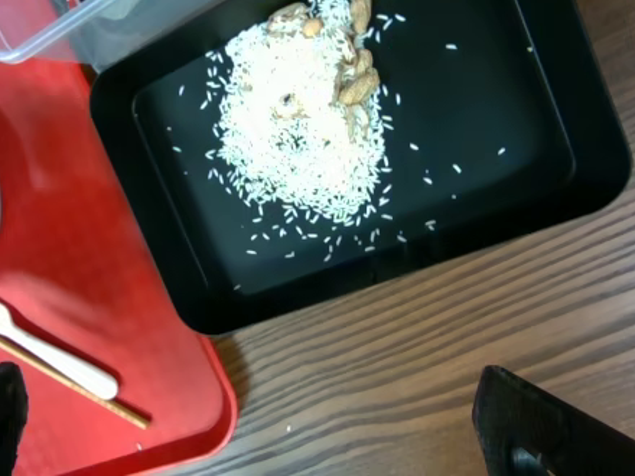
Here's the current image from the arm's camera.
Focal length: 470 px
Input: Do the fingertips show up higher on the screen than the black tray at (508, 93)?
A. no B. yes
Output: A
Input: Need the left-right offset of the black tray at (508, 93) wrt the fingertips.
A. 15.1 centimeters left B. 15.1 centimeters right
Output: B
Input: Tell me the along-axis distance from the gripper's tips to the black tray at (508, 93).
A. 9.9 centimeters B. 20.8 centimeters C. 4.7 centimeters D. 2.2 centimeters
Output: B
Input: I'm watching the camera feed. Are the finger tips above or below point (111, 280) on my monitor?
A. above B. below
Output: B
